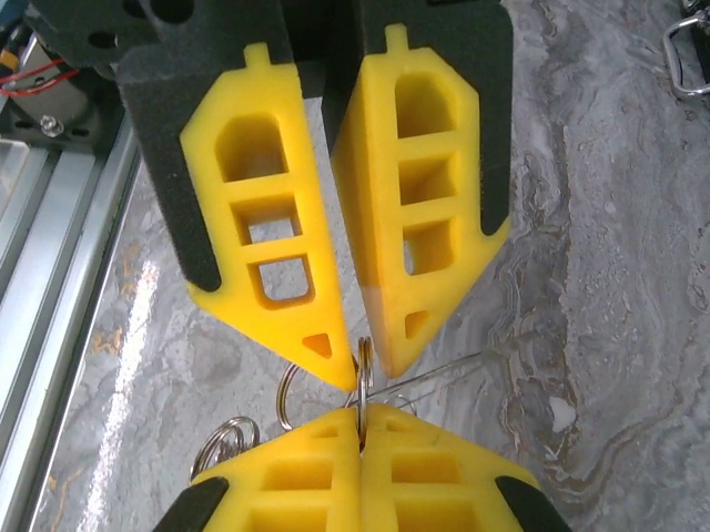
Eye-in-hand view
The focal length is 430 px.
Q: Is the spot at x=615, y=244 less than 20 in from the camera?
A) No B) Yes
A: B)
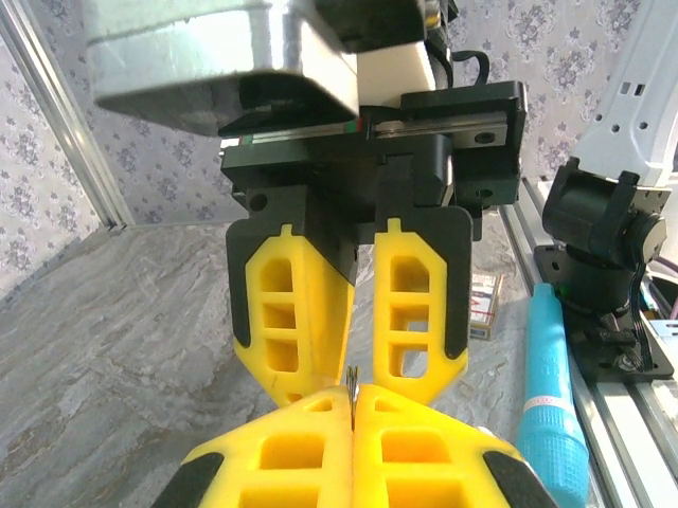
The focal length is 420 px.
Q: Is the spot at x=245, y=305 less than 2.5 in from the camera?
A) Yes B) No
A: B)
